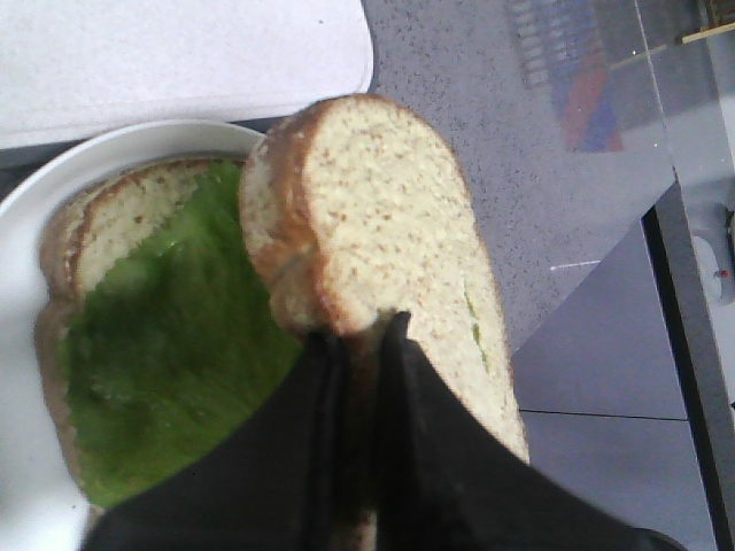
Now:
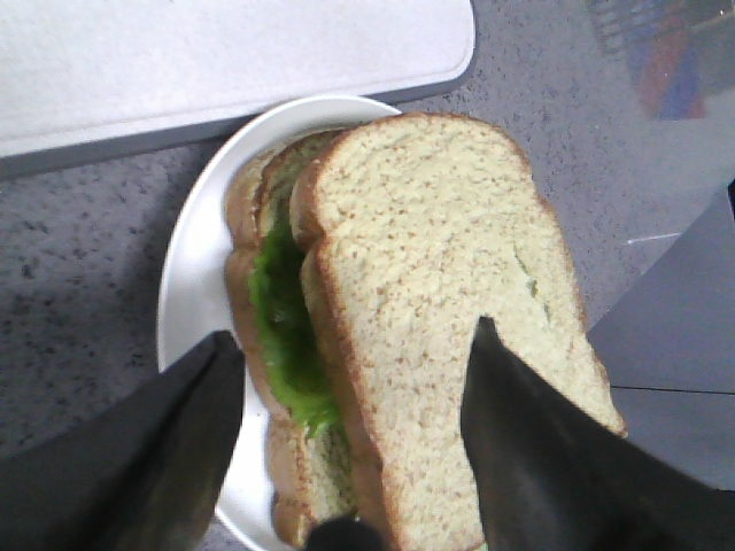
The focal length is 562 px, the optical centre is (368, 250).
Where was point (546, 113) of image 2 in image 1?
[454, 145]
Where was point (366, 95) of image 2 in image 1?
[237, 122]
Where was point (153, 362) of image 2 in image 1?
out of view
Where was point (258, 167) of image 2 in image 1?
[82, 201]
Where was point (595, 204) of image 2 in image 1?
[505, 240]
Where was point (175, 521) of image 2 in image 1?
on the gripper
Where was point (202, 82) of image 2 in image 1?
[17, 100]
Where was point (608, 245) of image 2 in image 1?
[518, 281]
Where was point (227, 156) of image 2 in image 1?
[36, 190]
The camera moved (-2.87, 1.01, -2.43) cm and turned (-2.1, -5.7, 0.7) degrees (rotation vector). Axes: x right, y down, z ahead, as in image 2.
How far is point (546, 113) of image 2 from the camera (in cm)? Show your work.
Match in image 1: (454, 145)
Lens distortion: small
Corrected for the turn = (454, 145) rotated by (2.1, 5.7, -0.7) degrees = (512, 120)
Parallax in x = 512 - 546 = -34 px
Pixels from centre = 512 - 368 = 144 px
Depth = (focal length × move right - pixels from centre × move ahead) / parallax = (562 × (-2.87) - 144 × (-2.43)) / (-34) = (-1612.94 - (-349.92)) / (-34) = -1263.02 / (-34) = 37.1 cm
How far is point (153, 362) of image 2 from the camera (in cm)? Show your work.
Match in image 1: out of view, so can't triangulate
Depth ≈ 18.2 cm
